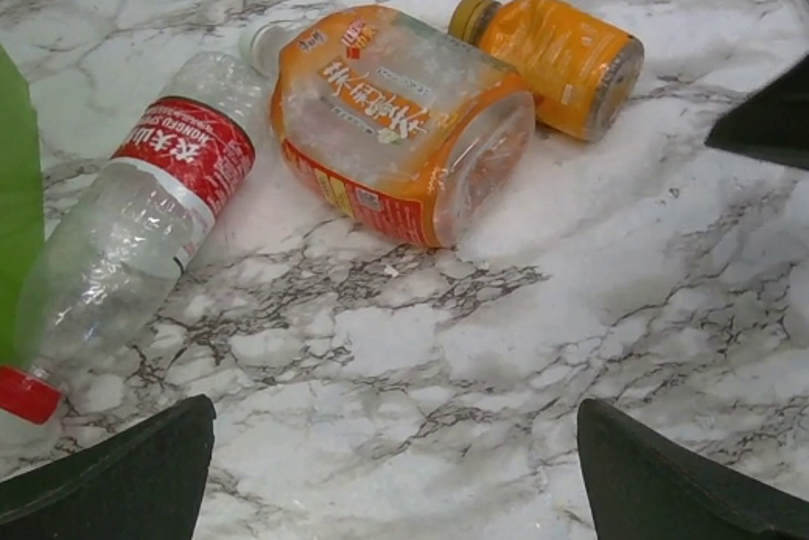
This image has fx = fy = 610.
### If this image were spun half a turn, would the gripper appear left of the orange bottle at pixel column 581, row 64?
no

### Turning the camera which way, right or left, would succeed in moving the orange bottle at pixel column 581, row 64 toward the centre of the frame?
right

